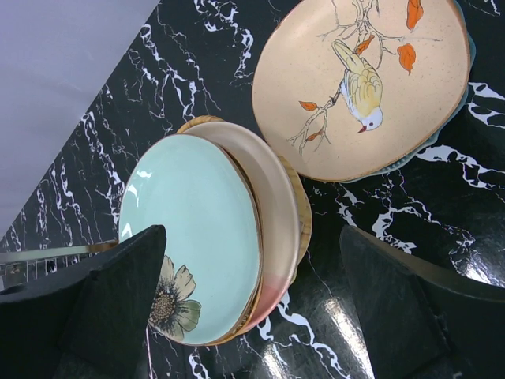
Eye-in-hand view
| sideways move to the pink-cream plate at x=280, y=206 | right: 0.02 m |
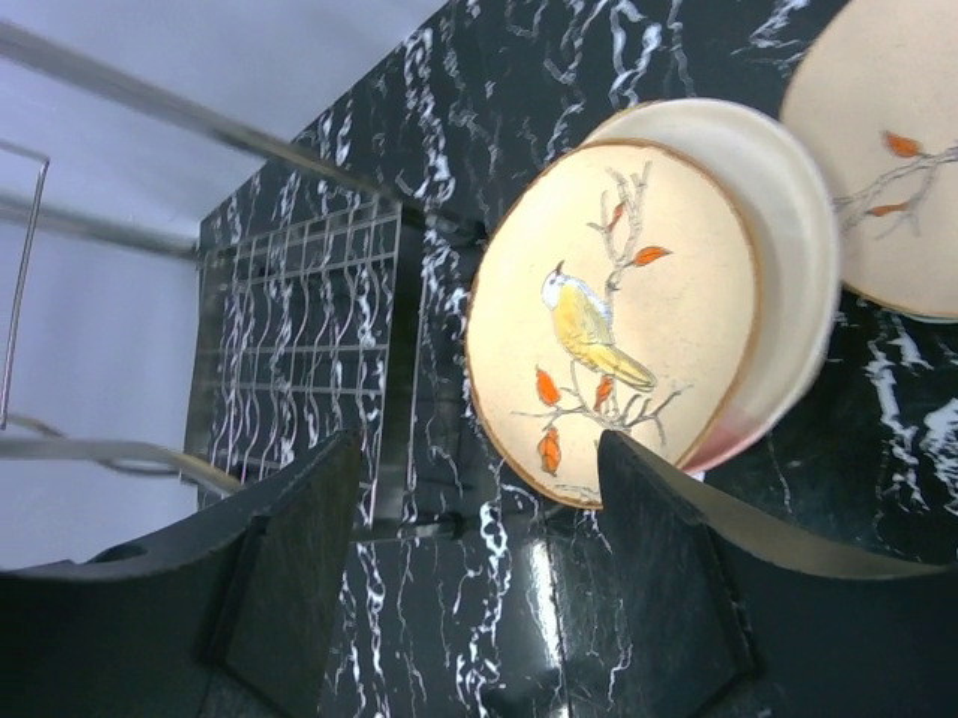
| sideways move to the bird plate at x=614, y=322 | right: 0.07 m |
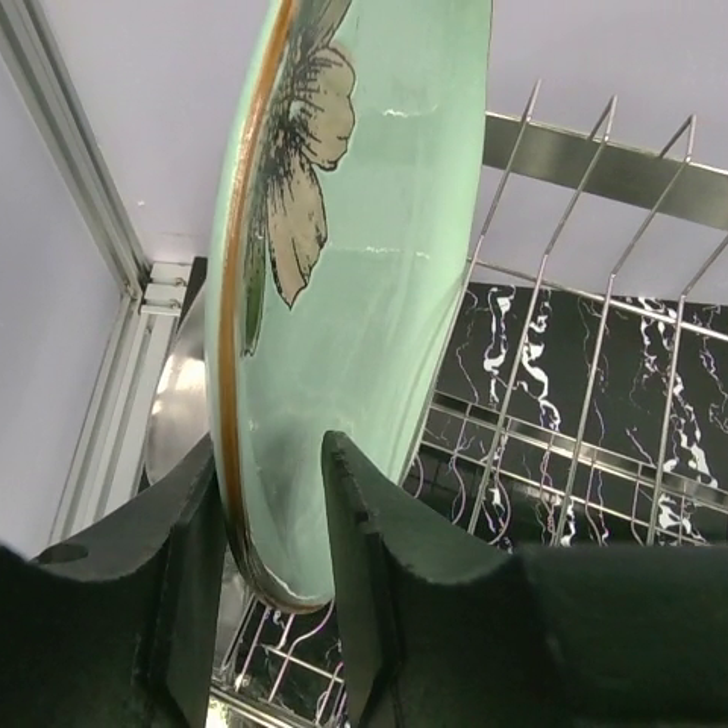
| sideways move to the green plate at x=363, y=228 | right: 0.02 m |
